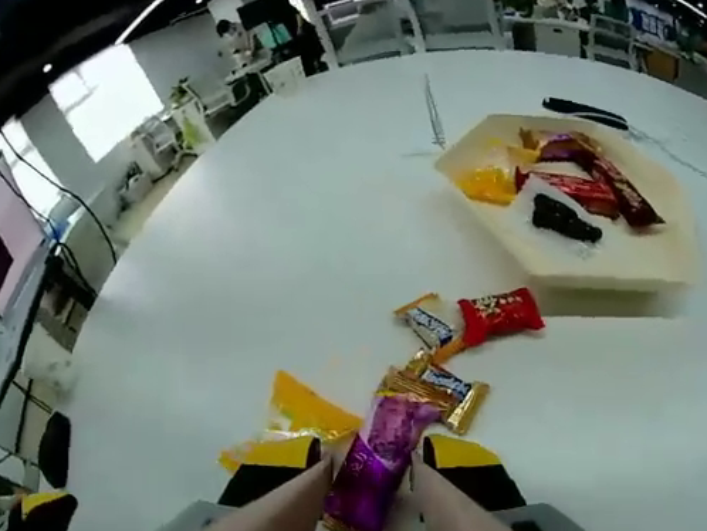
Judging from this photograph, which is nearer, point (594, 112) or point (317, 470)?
point (317, 470)

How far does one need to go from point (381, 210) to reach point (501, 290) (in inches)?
4.56

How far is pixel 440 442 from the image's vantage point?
8.9cm

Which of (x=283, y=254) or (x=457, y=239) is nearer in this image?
(x=457, y=239)

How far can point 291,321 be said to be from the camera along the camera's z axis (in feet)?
0.629

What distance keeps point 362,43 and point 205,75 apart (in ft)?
7.336

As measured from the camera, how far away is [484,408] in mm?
121

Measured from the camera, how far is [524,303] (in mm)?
139

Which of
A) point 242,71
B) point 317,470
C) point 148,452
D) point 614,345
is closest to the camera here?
point 317,470

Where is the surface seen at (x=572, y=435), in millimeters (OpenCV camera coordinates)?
(103, 77, 95)

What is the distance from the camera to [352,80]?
58.0 cm

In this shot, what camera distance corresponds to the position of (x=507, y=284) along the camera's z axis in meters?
0.160

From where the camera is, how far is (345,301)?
7.43 inches

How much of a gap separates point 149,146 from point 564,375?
4686 millimetres

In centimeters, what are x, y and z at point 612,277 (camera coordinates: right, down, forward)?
(13.1, 0.2, 11.0)

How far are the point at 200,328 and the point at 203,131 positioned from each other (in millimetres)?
3673

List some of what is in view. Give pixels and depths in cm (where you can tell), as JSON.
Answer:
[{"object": "bright window", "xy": [105, 98]}, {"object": "pale hexagonal tray", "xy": [653, 253]}, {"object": "white desk", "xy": [267, 260], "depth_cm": 24.1}]

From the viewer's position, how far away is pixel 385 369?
0.151 meters
